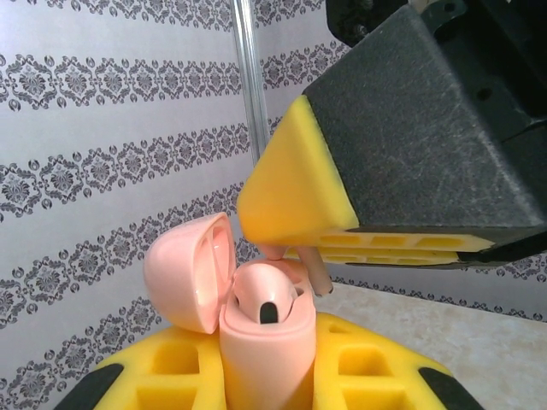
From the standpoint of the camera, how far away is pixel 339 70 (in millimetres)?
78

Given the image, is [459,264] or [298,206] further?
[459,264]

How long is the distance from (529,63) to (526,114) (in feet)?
0.040

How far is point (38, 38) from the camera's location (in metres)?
0.454

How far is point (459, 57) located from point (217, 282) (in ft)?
0.266

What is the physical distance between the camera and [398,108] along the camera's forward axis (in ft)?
0.237

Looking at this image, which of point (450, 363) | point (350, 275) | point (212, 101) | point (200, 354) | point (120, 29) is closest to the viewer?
point (200, 354)

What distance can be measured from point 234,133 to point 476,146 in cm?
74.2

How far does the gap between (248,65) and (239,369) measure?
79.8cm

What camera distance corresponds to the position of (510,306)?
0.625 m

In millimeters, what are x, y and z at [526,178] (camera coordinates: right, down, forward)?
(53, -6, 68)

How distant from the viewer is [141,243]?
0.598 meters

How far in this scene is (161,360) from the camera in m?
0.068

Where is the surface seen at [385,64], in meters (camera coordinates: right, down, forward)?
(0.027, -0.032, 0.075)

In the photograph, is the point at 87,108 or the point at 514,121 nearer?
the point at 514,121

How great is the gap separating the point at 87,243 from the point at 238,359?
0.534m

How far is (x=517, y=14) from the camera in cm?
7.6

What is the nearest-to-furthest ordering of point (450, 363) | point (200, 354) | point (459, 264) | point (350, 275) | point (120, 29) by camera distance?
point (200, 354) < point (459, 264) < point (450, 363) < point (120, 29) < point (350, 275)

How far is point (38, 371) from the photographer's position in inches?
18.55

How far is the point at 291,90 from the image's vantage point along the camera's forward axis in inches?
29.62

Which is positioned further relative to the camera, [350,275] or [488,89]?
[350,275]

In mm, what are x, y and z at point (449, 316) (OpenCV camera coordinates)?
(324, 193, 592)

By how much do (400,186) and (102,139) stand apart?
556 millimetres
